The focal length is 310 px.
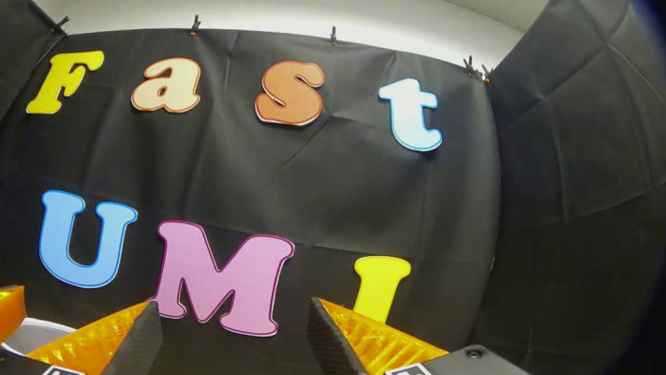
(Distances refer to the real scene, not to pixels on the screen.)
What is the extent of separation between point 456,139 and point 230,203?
1.509 feet

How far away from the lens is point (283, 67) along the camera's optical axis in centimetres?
61.8

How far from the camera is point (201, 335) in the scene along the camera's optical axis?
1.622 feet

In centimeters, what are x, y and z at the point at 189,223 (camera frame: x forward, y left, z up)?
(53.9, 27.0, -7.8)

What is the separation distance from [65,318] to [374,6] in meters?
1.57

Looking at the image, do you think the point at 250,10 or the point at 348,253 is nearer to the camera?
the point at 348,253

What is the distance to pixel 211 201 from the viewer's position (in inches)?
21.47

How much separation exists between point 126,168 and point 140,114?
0.496 feet

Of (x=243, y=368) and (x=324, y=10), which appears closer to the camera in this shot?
(x=243, y=368)

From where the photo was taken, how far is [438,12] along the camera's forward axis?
1.08 meters

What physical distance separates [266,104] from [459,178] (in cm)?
40.8

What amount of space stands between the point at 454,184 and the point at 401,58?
325 millimetres

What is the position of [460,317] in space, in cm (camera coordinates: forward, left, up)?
(49.7, -26.1, -25.7)

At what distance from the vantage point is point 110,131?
0.58 m

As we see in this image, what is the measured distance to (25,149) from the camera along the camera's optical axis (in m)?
0.55

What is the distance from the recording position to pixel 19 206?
1.680 ft

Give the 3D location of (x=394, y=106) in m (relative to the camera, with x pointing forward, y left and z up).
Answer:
(0.589, -0.131, 0.176)

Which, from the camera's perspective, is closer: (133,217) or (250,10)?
(133,217)

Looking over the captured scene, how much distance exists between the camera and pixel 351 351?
0.319ft

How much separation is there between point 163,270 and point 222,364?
0.25m

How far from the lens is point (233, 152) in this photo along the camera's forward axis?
1.848 ft
